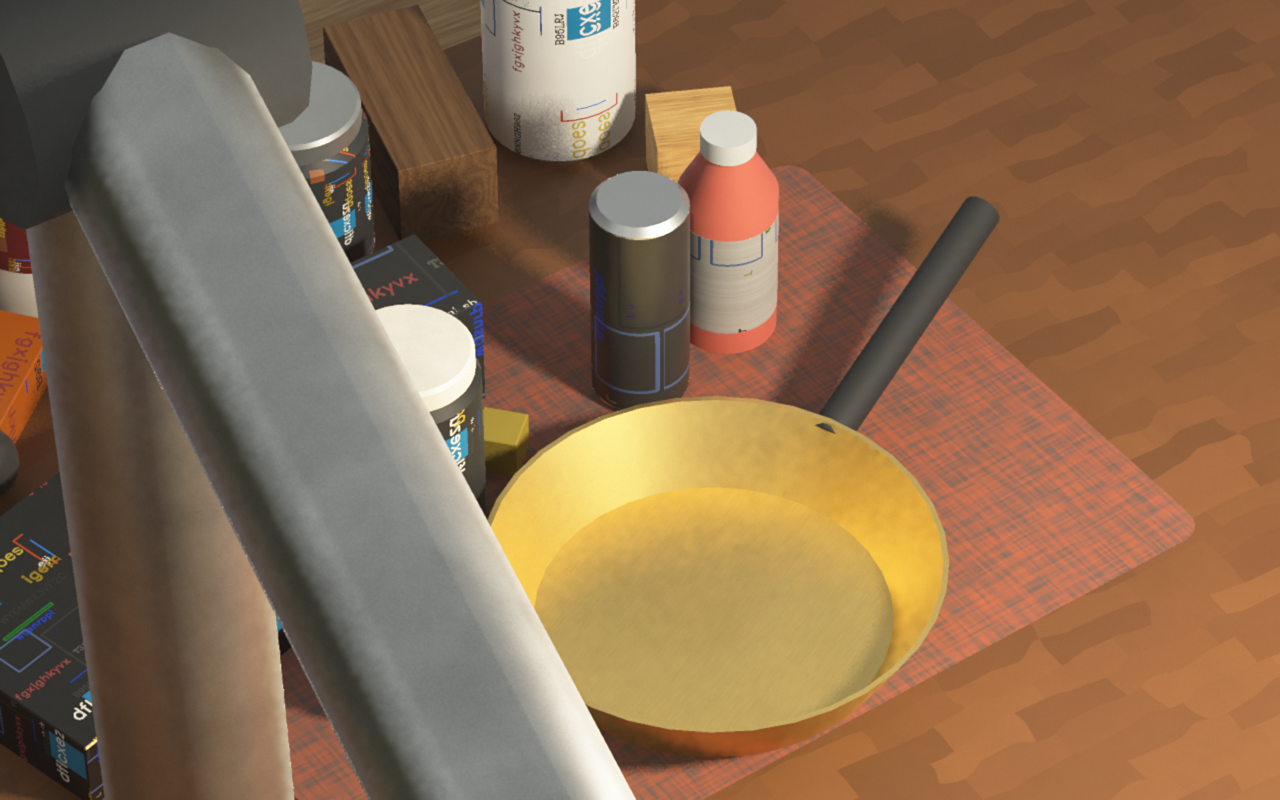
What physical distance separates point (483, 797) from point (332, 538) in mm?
117

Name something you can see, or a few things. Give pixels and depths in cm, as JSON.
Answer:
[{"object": "pan", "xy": [738, 549], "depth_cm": 263.6}, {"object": "bottle", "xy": [731, 237], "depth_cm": 269.1}]

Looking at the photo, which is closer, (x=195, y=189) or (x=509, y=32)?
(x=195, y=189)

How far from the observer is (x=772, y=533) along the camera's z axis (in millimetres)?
2644

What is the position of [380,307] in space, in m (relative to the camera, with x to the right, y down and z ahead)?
(-0.138, -0.049, 2.673)

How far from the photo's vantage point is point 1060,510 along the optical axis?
2661 millimetres

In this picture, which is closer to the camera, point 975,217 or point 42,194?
point 42,194

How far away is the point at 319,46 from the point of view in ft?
14.400

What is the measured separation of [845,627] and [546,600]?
0.155 metres

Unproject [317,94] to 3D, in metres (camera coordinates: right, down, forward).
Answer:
(-0.173, -0.164, 2.708)

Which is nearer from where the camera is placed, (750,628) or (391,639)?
(391,639)

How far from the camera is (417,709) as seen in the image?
68.31 inches

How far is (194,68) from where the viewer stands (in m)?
1.879

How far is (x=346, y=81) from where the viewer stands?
271.6cm

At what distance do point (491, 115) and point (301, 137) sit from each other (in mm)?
206

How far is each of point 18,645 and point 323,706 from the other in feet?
2.556

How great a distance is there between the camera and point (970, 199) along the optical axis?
8.953ft

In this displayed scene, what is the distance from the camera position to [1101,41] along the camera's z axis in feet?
9.645
